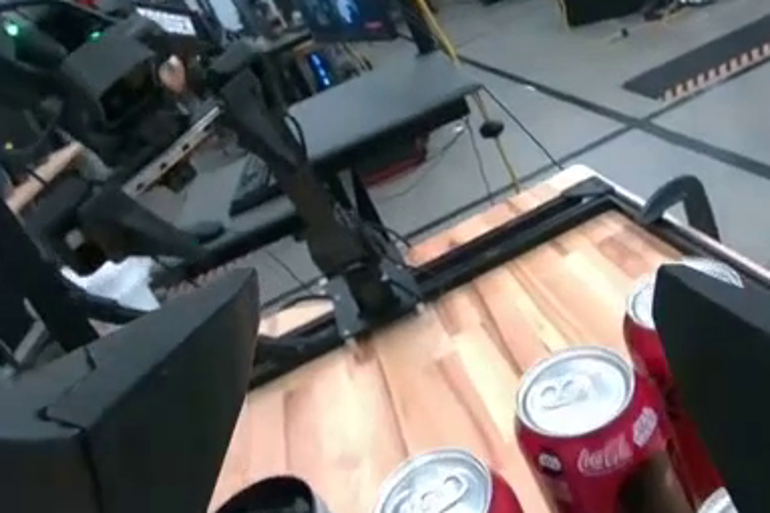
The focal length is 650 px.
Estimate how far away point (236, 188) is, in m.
1.504
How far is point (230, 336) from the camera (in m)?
0.093
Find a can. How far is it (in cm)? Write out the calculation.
Pixel: (590, 407)
Opposite edges: (531, 467), (667, 430)
Apparent size = √((667 − 531)² + (467 − 430)²) = 141 px
True size ≈ 6.0 cm
Depth = focal length × true size ÷ apparent size = 650 × 6.0 ÷ 141 = 27.7 cm
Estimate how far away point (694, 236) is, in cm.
78.1
